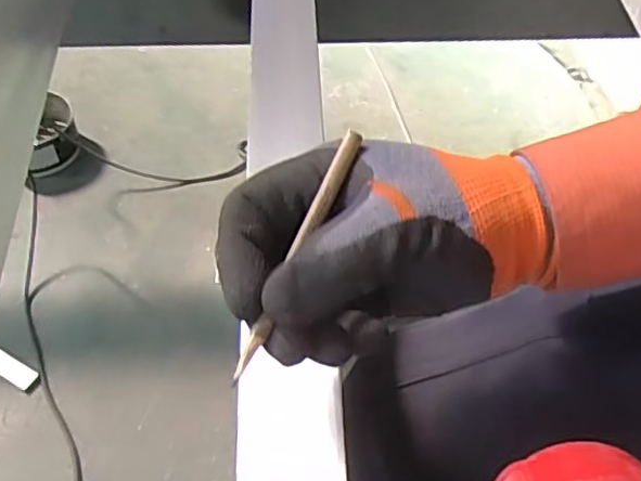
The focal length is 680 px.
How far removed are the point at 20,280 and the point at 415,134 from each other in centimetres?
84.7

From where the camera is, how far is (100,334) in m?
1.15

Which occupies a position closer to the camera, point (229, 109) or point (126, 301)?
point (126, 301)

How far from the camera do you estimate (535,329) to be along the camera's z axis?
1.212 ft

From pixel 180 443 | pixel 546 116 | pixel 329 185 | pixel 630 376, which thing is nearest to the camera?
pixel 329 185

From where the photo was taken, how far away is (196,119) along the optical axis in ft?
4.84

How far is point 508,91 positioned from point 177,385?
1015 millimetres

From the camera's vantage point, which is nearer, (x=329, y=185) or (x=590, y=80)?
(x=329, y=185)

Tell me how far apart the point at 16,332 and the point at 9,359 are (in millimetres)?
54

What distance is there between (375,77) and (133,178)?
606mm

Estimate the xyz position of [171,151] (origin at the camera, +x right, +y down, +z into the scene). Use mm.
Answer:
(-312, -188, 1415)

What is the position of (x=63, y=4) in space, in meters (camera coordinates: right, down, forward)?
(-0.330, -0.303, 0.861)

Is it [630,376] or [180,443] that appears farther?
[180,443]

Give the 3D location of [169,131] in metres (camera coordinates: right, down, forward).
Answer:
(-0.325, -0.235, 1.451)

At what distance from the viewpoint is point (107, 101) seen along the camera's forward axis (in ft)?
4.84

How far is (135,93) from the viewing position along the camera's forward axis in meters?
1.52

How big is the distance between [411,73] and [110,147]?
73.7cm

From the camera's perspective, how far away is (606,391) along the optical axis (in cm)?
34.3

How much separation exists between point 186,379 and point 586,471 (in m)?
0.88

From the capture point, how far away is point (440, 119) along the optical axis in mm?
1457

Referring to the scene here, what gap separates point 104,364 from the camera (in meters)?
1.10

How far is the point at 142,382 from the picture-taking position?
1055mm

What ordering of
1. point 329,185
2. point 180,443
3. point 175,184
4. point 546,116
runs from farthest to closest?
1. point 546,116
2. point 175,184
3. point 180,443
4. point 329,185
